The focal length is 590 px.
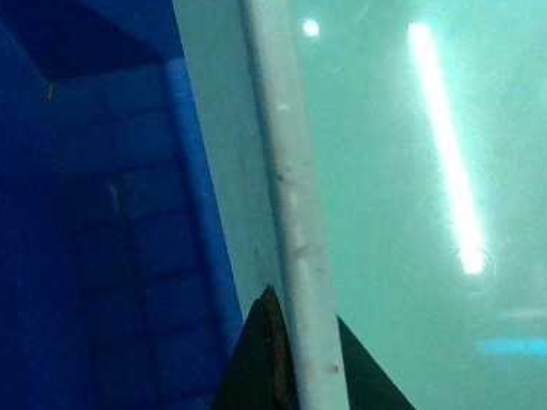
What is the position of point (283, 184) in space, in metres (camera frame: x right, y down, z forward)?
(0.001, -0.002, 0.066)

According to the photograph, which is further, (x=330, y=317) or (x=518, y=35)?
(x=518, y=35)

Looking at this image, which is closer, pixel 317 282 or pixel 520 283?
pixel 317 282

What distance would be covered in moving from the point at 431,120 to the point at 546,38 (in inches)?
1.76

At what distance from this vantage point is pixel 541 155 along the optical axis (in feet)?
0.579

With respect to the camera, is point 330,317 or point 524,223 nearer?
point 330,317

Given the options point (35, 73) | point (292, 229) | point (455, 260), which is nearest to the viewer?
point (292, 229)

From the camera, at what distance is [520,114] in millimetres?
178

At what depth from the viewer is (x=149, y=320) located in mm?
319

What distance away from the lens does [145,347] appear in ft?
1.048

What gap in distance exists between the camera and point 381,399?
0.240 feet

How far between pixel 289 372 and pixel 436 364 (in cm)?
9.9

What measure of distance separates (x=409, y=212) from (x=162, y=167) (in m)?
0.185

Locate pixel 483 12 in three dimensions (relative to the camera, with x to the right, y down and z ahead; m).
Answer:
(0.063, -0.058, 0.180)

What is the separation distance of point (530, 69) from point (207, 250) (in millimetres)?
190

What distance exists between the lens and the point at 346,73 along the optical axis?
0.576 feet

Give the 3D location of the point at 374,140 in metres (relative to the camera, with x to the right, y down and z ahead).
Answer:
(0.029, -0.019, 0.173)

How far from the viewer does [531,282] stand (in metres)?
0.173

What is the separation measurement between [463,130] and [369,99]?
29mm

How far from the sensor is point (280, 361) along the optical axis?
0.078 m

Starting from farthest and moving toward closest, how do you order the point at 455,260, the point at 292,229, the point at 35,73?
the point at 35,73, the point at 455,260, the point at 292,229

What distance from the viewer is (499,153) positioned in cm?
17.6
